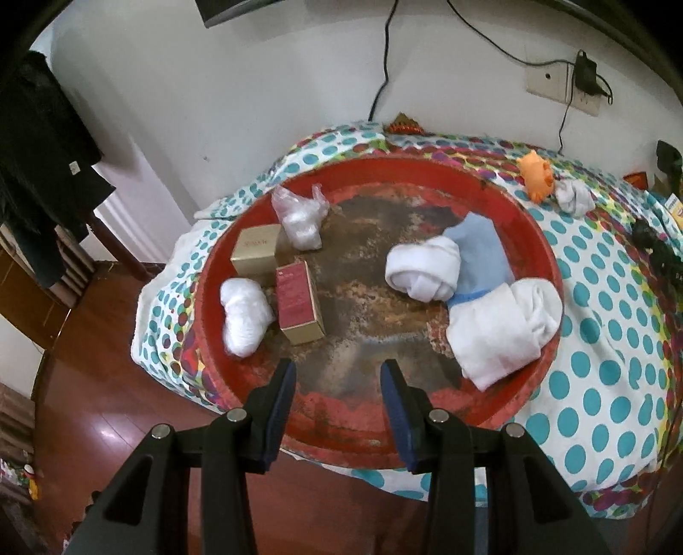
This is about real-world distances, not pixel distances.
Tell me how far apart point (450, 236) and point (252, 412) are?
211mm

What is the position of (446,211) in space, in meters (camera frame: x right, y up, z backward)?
(0.125, 0.095, -0.271)

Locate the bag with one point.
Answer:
(652, 251)

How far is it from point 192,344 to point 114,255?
34.03 inches

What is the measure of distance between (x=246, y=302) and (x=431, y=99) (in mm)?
454

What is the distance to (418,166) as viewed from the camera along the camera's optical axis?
0.285 m

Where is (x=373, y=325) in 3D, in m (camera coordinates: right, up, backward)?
(0.029, -0.025, -0.211)

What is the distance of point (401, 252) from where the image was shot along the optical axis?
196 mm

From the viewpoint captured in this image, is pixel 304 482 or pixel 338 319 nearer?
pixel 338 319

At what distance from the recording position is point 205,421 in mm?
796

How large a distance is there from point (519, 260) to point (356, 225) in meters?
0.179

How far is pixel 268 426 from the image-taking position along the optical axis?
0.075m

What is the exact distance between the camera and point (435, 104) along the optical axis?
356 millimetres

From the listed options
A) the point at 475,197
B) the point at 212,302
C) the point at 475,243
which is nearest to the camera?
the point at 475,243

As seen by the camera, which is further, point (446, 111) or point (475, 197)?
point (446, 111)

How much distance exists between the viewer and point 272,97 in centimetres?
41.5

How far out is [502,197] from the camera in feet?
0.723

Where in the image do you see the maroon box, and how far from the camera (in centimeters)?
(297, 299), 20.4 centimeters

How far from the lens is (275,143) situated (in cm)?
51.5
